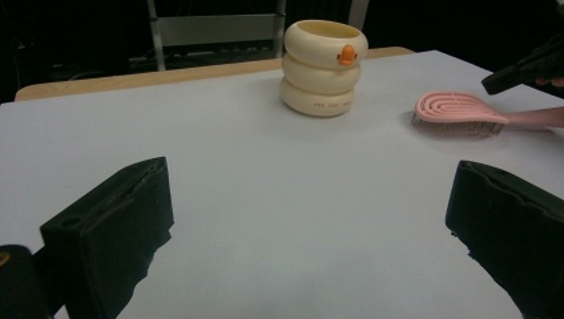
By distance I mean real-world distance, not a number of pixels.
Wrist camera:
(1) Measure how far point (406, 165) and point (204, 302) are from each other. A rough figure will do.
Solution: 24 centimetres
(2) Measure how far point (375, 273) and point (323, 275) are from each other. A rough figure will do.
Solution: 4 centimetres
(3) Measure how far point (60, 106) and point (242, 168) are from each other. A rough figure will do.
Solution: 24 centimetres
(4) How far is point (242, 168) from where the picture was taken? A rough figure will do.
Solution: 28 centimetres
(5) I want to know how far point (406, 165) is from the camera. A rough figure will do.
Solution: 32 centimetres
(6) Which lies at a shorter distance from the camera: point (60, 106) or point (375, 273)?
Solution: point (375, 273)
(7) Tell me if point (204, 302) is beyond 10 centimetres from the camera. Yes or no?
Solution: yes
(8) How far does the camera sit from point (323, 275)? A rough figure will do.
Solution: 20 centimetres
